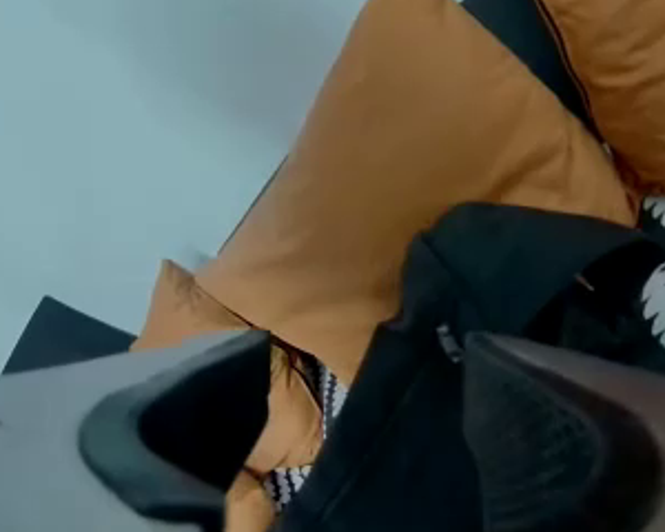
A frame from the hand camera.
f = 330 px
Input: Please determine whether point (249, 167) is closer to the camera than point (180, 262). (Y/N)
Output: Y
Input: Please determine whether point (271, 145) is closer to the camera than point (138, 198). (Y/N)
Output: Y
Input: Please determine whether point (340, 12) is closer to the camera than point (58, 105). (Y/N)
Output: Y
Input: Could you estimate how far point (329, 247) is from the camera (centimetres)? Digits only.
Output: 36.2
